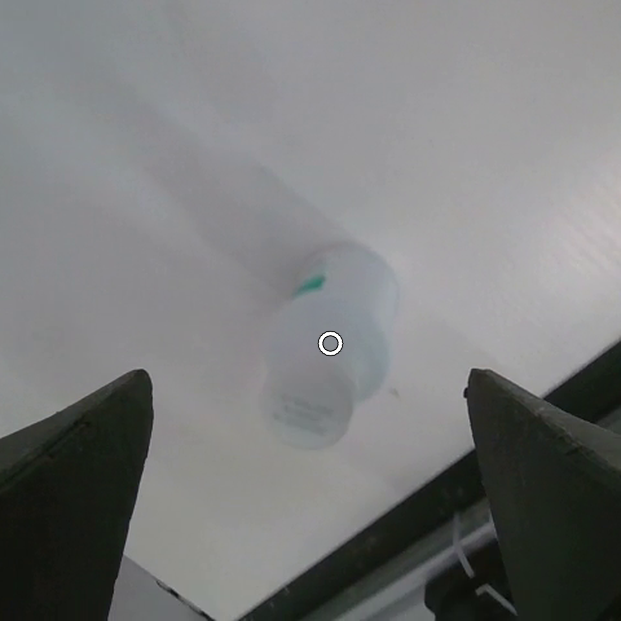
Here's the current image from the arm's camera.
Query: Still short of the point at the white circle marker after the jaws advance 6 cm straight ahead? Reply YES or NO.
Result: NO
